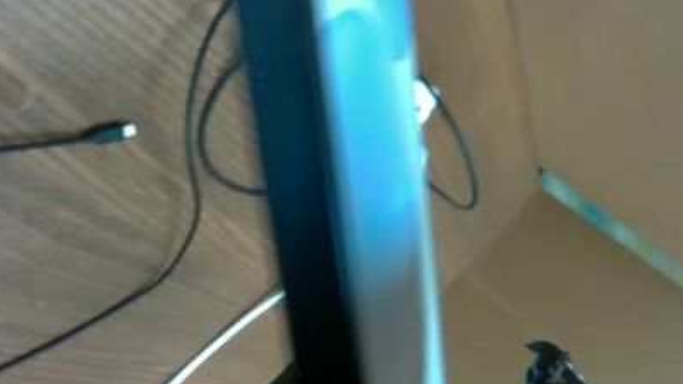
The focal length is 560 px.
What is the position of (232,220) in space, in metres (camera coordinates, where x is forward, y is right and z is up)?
(0.538, -0.100, -0.027)

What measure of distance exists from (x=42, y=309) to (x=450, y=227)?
554 mm

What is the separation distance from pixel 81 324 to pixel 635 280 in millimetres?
793

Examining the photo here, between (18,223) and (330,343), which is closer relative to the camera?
(330,343)

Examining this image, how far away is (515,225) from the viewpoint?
978 millimetres

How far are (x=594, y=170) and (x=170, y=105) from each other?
0.609 metres

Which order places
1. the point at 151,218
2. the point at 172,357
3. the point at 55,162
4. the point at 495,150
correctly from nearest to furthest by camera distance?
the point at 55,162 → the point at 151,218 → the point at 172,357 → the point at 495,150

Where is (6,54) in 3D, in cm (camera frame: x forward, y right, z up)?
(34.3, -19.1, 8.0)

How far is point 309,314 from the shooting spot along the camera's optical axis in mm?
66

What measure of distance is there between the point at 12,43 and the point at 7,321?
22.2 cm

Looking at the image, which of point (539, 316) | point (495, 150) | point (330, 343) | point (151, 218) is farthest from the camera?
point (539, 316)

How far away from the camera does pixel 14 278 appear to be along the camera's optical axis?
43.3 centimetres

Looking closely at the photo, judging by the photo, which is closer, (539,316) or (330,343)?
(330,343)

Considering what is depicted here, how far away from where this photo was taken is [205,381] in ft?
2.180

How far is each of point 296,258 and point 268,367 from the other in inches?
28.12

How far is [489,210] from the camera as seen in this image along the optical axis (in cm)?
90.3

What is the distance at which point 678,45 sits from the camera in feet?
1.540

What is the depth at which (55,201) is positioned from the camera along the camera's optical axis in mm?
417

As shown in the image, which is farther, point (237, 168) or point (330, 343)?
point (237, 168)

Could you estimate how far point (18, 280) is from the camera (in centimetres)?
43.5

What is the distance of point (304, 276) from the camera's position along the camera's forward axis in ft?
0.214

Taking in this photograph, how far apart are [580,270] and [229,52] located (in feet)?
2.363

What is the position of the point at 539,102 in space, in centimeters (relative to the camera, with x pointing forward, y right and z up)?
(75.6, 27.8, 12.7)
